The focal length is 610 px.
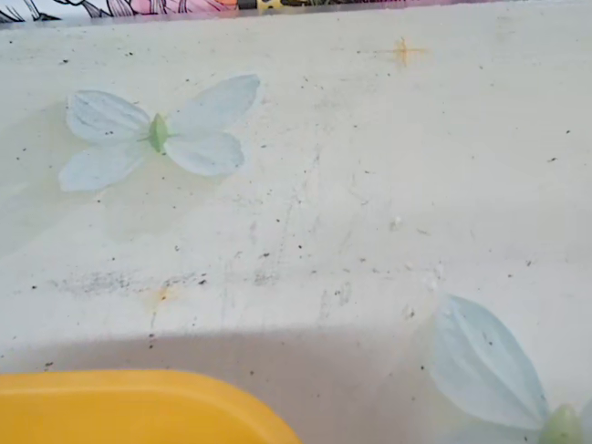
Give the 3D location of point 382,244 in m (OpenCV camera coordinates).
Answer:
(0.039, 0.009, 0.259)

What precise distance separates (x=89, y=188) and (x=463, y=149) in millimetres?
180

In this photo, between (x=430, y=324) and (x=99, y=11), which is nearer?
(x=430, y=324)

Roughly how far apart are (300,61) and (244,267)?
15.0 centimetres

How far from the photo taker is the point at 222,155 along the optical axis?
315 mm

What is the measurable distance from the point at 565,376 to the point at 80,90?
11.71 inches

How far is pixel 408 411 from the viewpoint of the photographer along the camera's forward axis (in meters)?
0.207

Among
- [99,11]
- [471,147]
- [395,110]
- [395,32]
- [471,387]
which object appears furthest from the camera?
[99,11]

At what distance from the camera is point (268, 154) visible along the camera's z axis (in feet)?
1.019

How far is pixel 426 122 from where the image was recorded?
0.312 m

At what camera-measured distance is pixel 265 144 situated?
31.7 cm

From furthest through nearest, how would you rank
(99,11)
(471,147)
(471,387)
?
(99,11) > (471,147) > (471,387)

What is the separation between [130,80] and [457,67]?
0.188m

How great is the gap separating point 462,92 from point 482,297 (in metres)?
0.134

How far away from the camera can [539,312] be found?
224 mm

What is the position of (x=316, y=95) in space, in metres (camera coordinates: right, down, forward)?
(0.014, -0.065, 0.341)

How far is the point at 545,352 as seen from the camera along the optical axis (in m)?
0.212

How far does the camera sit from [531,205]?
0.261m

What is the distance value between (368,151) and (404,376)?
0.392 ft

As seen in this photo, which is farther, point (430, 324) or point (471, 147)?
point (471, 147)

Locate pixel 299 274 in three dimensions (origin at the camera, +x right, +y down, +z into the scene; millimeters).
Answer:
(4, 20, 255)

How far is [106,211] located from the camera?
0.982 feet

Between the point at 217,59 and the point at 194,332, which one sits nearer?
the point at 194,332
